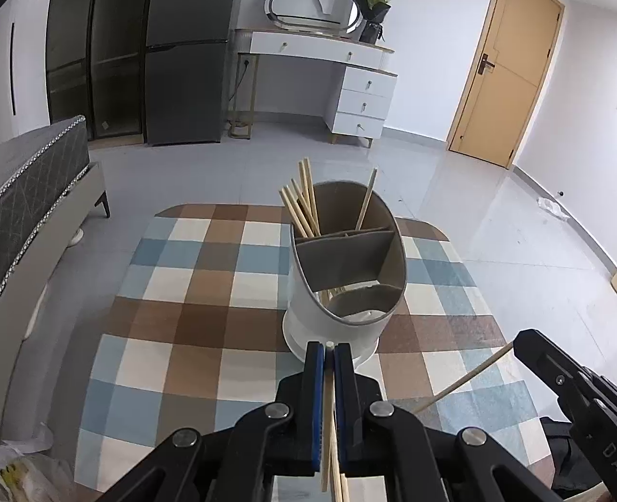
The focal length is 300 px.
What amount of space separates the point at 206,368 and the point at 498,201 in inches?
84.77

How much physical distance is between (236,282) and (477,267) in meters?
1.096

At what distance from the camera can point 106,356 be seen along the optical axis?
0.284 metres

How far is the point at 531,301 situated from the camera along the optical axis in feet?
3.331

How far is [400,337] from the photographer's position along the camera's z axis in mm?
371

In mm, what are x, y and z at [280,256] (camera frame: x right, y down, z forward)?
(-44, 8, 462)

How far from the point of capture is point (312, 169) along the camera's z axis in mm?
1571

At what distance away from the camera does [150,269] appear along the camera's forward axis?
0.401m

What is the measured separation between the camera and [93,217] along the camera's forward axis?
102.7 cm

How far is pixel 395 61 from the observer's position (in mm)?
1918

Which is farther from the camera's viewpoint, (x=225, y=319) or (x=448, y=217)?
(x=448, y=217)

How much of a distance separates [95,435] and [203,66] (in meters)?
1.727

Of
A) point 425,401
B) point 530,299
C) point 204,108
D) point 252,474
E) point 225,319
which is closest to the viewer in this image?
point 252,474

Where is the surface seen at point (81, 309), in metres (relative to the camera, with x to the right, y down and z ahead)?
(-0.695, 0.155, 0.692)

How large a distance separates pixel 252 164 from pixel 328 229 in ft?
4.366

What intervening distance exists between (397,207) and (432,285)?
1.001 m

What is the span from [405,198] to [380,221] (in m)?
1.280

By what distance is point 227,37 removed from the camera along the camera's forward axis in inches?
50.13

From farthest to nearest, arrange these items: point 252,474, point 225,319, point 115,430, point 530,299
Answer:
point 530,299 > point 225,319 > point 115,430 > point 252,474

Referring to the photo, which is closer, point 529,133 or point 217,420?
point 217,420

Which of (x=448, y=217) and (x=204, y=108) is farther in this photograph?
(x=204, y=108)

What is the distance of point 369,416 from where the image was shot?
72 millimetres

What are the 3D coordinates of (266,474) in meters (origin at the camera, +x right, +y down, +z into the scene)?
(-0.012, 0.056, 0.059)
